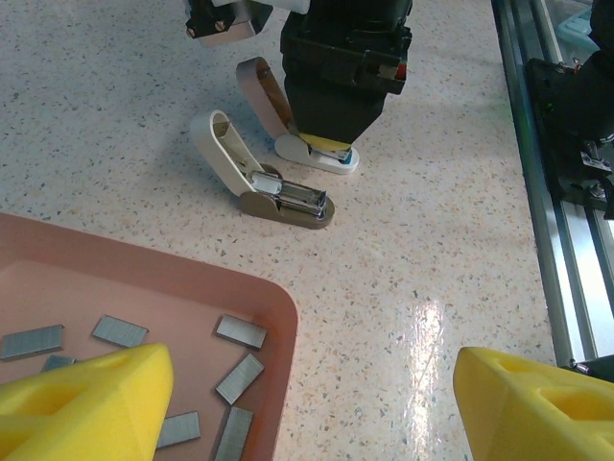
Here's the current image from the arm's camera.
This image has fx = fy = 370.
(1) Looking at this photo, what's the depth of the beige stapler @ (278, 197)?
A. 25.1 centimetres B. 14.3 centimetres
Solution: A
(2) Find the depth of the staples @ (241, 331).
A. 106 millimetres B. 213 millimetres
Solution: B
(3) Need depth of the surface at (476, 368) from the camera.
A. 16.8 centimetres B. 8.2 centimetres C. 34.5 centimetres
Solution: B
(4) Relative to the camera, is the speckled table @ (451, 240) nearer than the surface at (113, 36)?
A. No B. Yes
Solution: B
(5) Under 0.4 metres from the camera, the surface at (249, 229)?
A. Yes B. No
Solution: A
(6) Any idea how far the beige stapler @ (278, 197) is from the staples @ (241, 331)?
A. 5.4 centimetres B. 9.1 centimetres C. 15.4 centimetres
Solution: B
